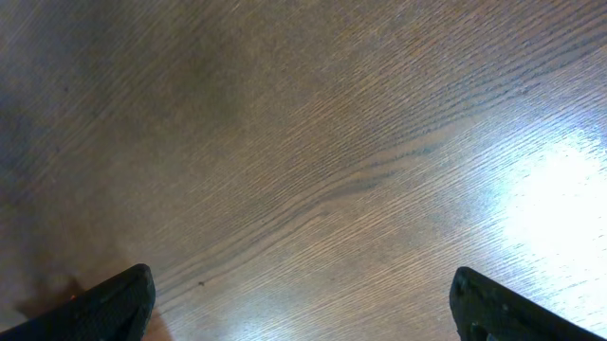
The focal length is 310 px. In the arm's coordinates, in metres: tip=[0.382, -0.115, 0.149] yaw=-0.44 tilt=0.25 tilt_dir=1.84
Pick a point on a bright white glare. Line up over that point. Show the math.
Bright white glare: at (560, 189)
Spot straight below the gripper: (334, 167)
Gap right in the image ≈ 0.164 m
Gap up in the image ≈ -0.009 m
Image right, in the arm's axes = (cos(yaw), sin(yaw)) = (cos(-0.44), sin(-0.44)) = (0.905, -0.426)
Image up, in the arm's axes = (-sin(yaw), cos(yaw)) = (0.426, 0.905)
Move = gap right · image right + gap up · image up = 0.164 · (0.905, -0.426) + (-0.009) · (0.426, 0.905) = (0.145, -0.078) m
New position = tip + move = (0.382, -0.115) + (0.145, -0.078) = (0.527, -0.193) m
Distance to move = √(0.145² + (-0.078)²) = 0.165 m
Lined up before moving (within 0.02 m)? 0.165 ≥ 0.02, so no
